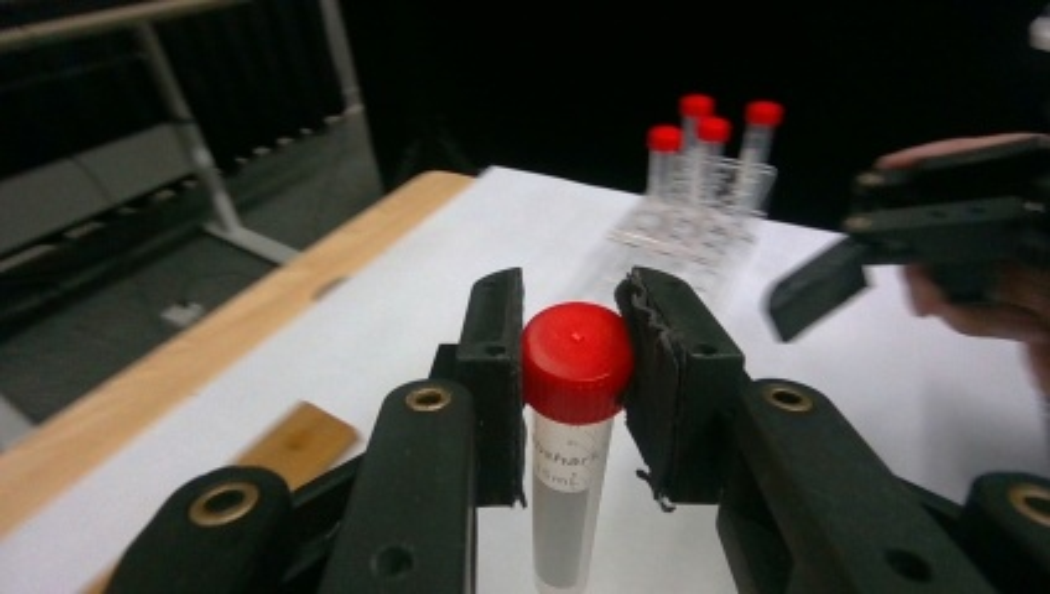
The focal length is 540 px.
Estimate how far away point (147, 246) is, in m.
1.74
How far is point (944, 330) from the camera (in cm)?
38.3
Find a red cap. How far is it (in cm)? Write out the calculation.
Pixel: (578, 357)
Opposite edges: (578, 303), (578, 424)
Apparent size = 424 - 303 = 121 px
True size: about 2.0 cm
Distance from the camera = focal length * true size / apparent size = 540 * 2.0 / 121 = 8.9 cm
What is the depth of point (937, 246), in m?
0.18
